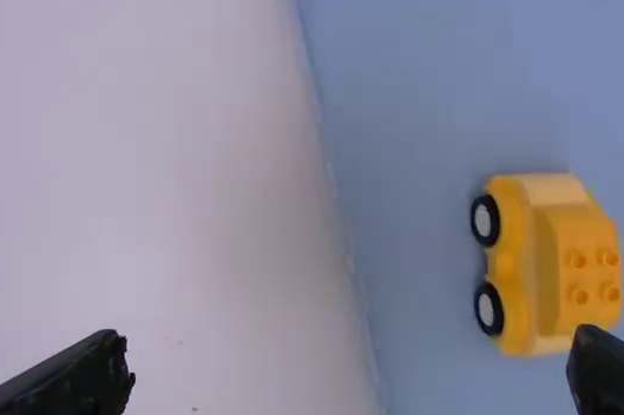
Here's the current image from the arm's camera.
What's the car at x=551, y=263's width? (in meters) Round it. 0.06
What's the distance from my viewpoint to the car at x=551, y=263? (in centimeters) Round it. 21
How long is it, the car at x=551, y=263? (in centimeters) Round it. 9
